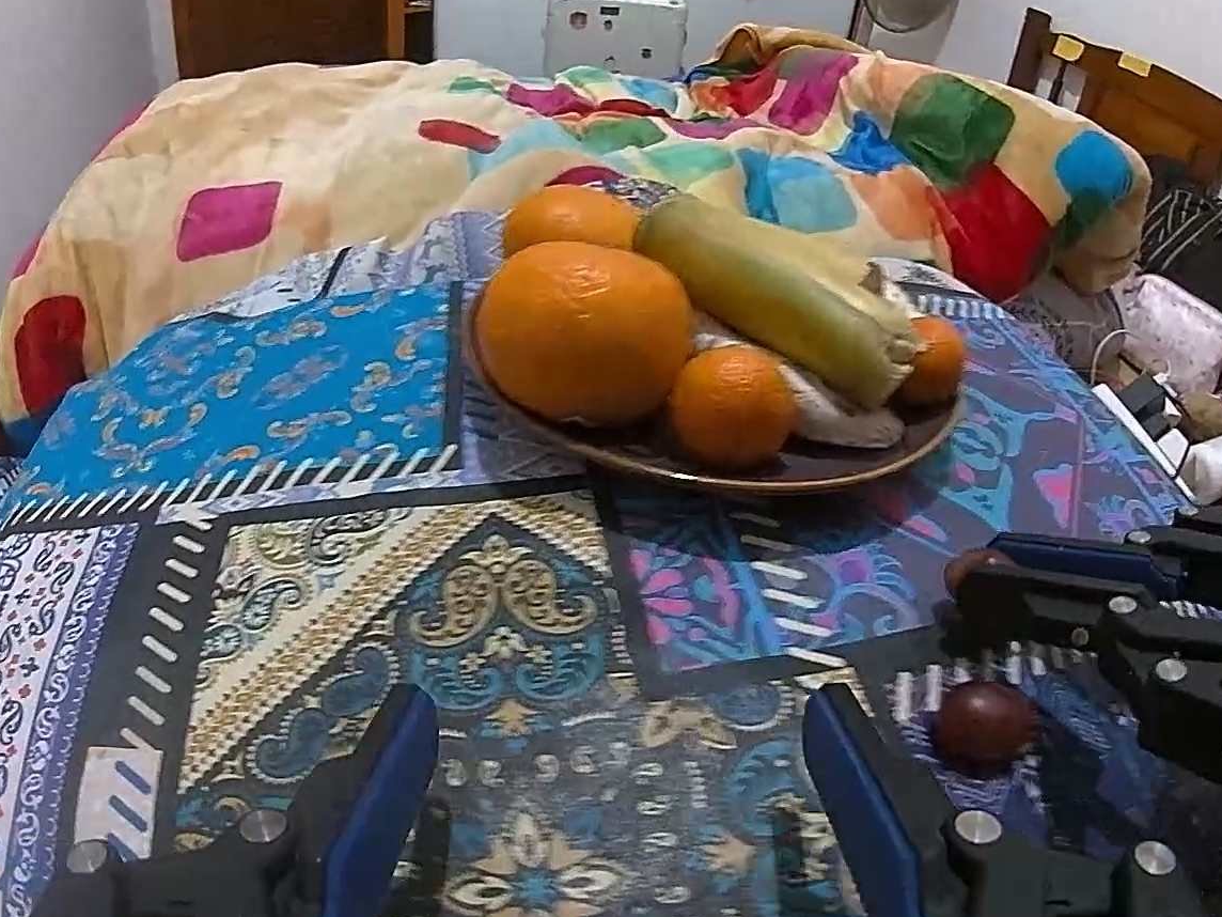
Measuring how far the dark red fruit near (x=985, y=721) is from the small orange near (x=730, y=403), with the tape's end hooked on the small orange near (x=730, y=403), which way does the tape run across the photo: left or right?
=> right
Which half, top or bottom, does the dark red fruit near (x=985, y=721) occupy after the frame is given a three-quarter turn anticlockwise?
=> bottom
